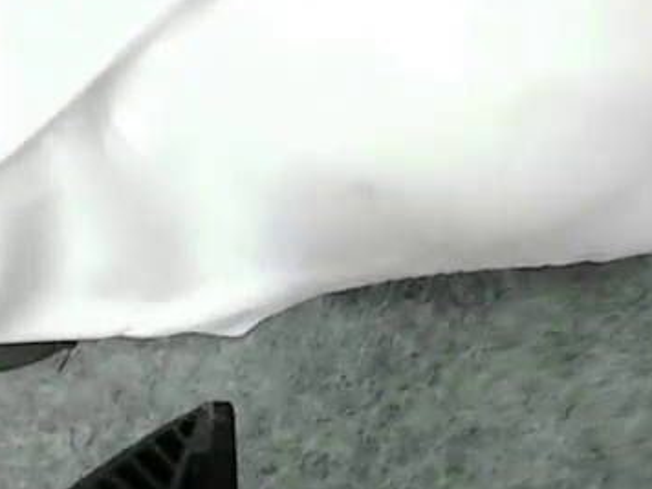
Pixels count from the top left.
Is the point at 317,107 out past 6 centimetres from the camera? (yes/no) Yes.
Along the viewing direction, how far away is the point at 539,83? I'd say 11.6 centimetres.
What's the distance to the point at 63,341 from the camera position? That's 14.9 centimetres.
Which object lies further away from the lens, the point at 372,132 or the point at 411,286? Looks like the point at 411,286.
